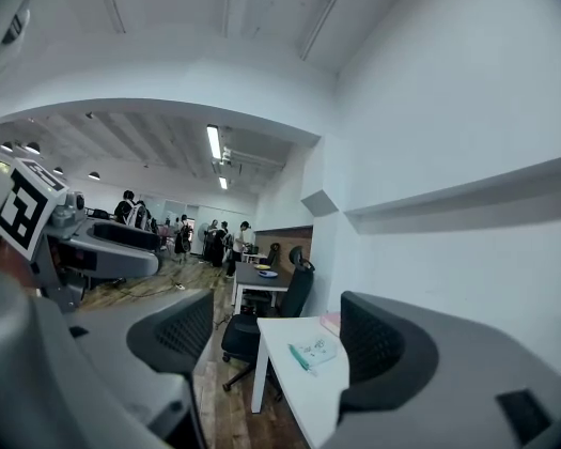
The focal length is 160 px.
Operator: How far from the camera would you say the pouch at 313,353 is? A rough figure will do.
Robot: The camera is 2 ft from the pouch at 313,353.
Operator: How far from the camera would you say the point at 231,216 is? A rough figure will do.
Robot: The camera is 17 ft from the point at 231,216.
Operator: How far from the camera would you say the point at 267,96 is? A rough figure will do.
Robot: The camera is 4 ft from the point at 267,96.
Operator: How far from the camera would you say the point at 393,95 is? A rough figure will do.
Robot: The camera is 2 ft from the point at 393,95.
